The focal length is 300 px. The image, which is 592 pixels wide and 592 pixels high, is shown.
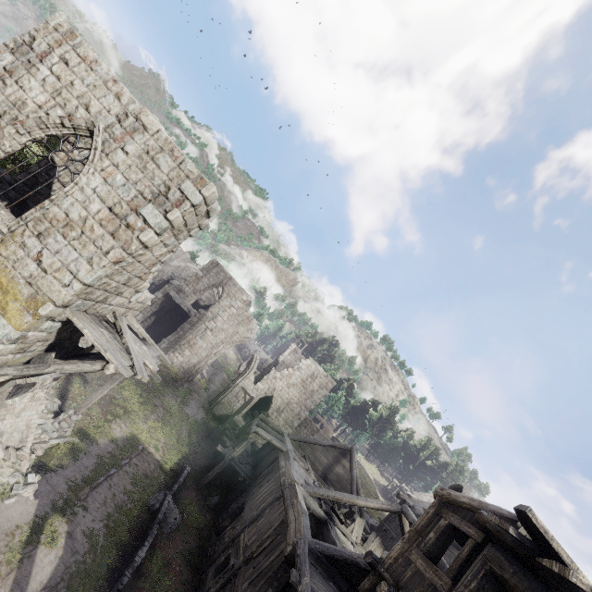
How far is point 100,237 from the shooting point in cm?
739

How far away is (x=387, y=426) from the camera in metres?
61.2

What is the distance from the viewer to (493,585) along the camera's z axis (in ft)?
19.0

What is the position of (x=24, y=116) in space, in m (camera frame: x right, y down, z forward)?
(-6.73, -4.46, 7.34)

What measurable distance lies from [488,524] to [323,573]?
642cm

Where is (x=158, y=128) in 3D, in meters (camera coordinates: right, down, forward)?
(-3.71, -4.54, 8.00)

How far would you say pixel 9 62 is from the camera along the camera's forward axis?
7398 mm

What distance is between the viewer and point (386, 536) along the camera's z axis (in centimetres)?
2572

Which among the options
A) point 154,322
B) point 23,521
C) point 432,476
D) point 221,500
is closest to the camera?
point 23,521

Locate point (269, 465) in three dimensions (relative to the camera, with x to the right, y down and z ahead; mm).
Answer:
(-1689, 10877, 18969)

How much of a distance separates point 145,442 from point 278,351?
57.6 metres

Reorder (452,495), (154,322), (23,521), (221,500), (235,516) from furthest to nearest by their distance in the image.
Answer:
(154,322) > (221,500) > (235,516) > (23,521) > (452,495)

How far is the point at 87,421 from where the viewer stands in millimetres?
15000

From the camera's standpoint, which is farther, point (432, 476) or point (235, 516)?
point (432, 476)

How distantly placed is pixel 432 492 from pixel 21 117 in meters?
87.7

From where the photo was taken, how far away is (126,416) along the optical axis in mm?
17812

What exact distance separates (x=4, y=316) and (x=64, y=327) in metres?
1.71

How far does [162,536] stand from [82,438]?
5.80 metres

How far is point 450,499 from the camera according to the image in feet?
25.9

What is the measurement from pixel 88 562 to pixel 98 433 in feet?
19.8

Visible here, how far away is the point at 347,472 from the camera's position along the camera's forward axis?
78.1 ft

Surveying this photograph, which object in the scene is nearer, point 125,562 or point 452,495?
point 452,495

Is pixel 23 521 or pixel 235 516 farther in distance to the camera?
pixel 235 516
